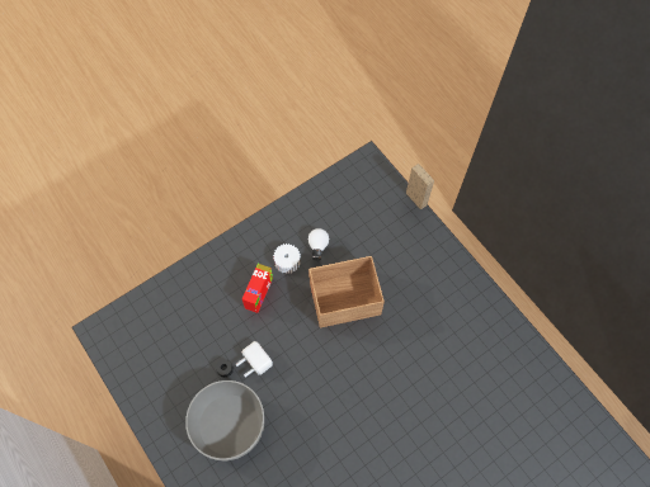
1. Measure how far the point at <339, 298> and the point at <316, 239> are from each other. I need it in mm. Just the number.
93
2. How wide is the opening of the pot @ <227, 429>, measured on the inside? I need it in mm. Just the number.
96
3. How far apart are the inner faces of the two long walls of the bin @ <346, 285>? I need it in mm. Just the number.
66
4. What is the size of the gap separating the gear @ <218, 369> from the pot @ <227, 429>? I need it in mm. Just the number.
20
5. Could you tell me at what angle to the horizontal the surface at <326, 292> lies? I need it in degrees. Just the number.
0
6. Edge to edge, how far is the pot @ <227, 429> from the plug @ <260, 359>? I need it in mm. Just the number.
20
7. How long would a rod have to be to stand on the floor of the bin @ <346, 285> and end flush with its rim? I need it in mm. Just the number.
55
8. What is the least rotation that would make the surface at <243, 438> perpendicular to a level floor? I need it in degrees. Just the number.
89
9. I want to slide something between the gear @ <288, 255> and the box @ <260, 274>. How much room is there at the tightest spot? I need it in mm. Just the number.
14
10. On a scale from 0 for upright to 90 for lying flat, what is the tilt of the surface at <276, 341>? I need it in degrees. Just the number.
90
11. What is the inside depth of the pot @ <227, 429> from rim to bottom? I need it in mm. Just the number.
42
